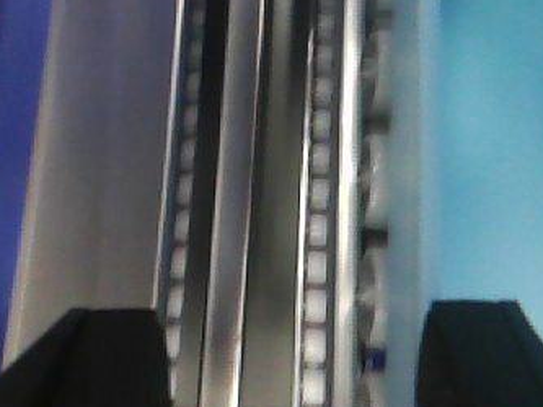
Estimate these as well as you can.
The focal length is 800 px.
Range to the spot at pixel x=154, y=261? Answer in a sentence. The depth is 21.7 cm.
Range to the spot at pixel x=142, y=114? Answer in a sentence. The depth is 22.4 cm.
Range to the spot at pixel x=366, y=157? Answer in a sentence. The depth is 25.4 cm.
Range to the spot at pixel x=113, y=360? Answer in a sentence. The depth is 10.2 cm.
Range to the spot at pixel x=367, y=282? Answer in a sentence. The depth is 25.3 cm.
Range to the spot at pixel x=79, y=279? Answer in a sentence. The depth is 21.4 cm.
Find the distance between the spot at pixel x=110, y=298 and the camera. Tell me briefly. Estimated at 21.4 cm.
